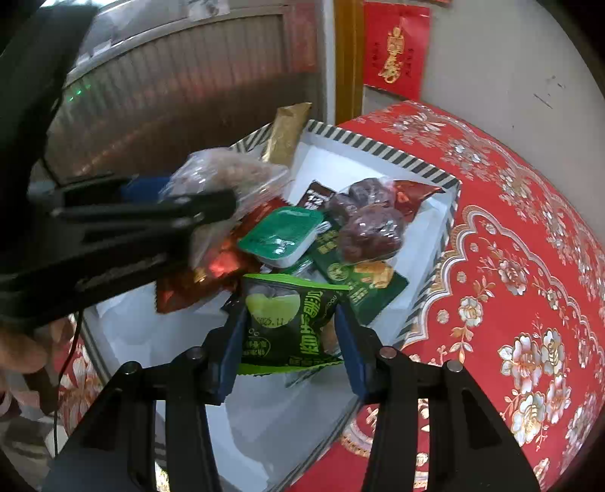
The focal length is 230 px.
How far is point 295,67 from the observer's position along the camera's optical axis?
41.6 centimetres

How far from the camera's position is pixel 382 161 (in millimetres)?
227

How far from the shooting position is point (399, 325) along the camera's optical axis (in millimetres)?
142

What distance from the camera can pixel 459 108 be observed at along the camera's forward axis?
352 mm

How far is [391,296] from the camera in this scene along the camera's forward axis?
0.509ft

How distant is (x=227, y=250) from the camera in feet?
0.48

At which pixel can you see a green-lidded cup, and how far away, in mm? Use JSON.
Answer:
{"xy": [281, 234], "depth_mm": 151}

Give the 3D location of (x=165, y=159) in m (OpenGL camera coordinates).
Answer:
(-0.238, 0.169, -0.375)

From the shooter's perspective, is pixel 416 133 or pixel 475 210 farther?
pixel 416 133

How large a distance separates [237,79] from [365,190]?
1.252ft

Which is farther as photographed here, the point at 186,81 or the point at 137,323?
the point at 186,81

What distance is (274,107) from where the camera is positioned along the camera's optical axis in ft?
1.53

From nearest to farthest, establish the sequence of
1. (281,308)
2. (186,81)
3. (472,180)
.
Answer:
(281,308) < (472,180) < (186,81)

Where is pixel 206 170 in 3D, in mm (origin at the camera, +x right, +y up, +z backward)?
(-50, 46, -128)

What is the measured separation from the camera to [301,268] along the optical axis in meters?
0.16

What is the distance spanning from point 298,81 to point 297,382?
0.58 meters

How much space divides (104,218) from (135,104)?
352 mm

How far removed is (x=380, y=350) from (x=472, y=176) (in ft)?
1.00

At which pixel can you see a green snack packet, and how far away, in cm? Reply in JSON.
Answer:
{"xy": [287, 325], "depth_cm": 10.4}
